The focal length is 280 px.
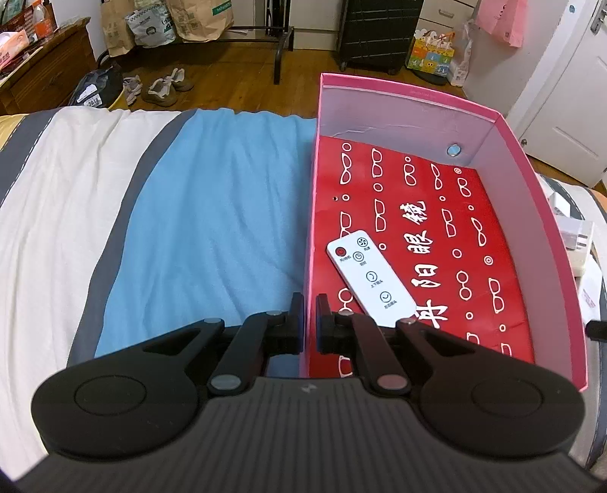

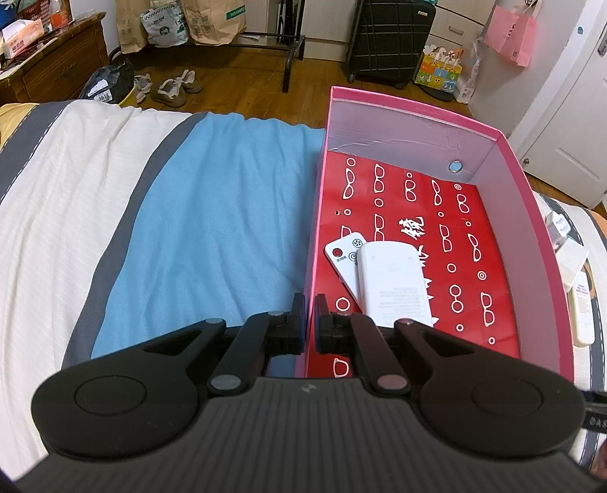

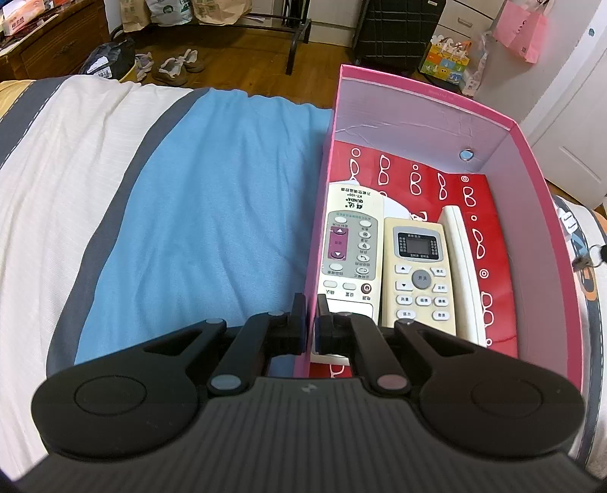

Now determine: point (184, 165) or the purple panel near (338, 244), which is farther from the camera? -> point (184, 165)
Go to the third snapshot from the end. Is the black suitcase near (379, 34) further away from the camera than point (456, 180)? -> yes
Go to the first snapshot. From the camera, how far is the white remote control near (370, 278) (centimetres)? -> roughly 22.2 centimeters
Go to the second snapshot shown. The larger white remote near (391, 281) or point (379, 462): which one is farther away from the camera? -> the larger white remote near (391, 281)
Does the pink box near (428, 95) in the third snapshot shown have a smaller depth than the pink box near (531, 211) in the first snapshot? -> no
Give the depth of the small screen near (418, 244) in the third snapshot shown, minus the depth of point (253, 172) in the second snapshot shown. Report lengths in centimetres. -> -11.1 centimeters
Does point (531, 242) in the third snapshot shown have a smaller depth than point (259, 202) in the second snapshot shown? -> yes
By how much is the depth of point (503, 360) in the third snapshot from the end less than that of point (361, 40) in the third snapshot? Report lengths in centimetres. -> 103.3 centimeters
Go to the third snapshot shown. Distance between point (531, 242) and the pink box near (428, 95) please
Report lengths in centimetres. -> roughly 17.5 centimeters
